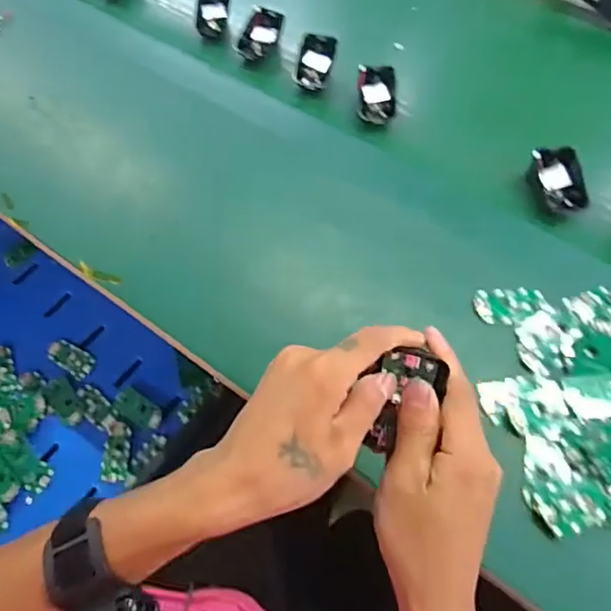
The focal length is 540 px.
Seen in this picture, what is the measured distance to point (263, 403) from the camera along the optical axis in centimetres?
32.6

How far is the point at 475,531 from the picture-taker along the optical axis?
33.6 centimetres

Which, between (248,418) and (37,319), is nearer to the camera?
(248,418)

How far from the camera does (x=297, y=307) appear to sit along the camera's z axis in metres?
0.554

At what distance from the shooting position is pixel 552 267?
0.540 meters

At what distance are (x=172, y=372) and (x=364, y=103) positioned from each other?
1.326ft

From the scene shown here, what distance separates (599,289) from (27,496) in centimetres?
63.7

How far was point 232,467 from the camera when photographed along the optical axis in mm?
314

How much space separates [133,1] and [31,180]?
32.7 centimetres

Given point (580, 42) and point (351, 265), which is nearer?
point (351, 265)

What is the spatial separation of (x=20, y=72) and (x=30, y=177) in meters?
0.166

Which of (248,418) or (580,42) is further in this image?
(580,42)

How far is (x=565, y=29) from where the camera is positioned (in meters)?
0.752

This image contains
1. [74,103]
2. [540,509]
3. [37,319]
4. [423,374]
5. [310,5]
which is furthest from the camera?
[310,5]

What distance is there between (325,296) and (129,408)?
0.302 m

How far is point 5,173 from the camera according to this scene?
1.756ft

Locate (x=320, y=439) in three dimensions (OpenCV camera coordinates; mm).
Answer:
(6, 70, 315)

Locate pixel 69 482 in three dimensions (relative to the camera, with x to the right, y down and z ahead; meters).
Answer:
(-0.275, 0.200, 0.639)

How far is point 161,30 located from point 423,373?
1.888 ft

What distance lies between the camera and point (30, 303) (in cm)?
71.4

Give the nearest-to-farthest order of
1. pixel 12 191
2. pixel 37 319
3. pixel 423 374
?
pixel 423 374, pixel 12 191, pixel 37 319

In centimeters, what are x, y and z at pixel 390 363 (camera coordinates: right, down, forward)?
(5.1, 3.3, 35.5)

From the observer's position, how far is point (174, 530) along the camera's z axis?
0.307m
